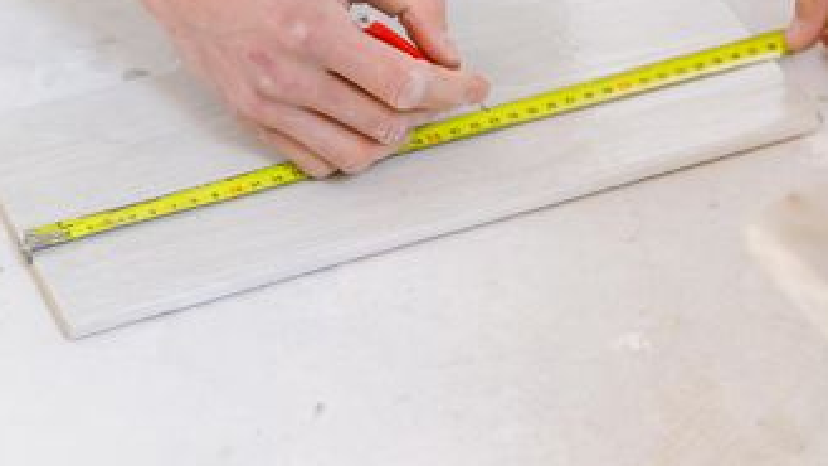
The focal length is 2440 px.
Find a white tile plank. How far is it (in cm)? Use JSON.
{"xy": [396, 192], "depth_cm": 95.6}
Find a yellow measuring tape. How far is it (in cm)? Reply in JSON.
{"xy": [429, 137], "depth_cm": 97.1}
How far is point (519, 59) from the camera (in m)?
1.00
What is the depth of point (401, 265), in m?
0.94
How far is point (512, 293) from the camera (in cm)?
93.4
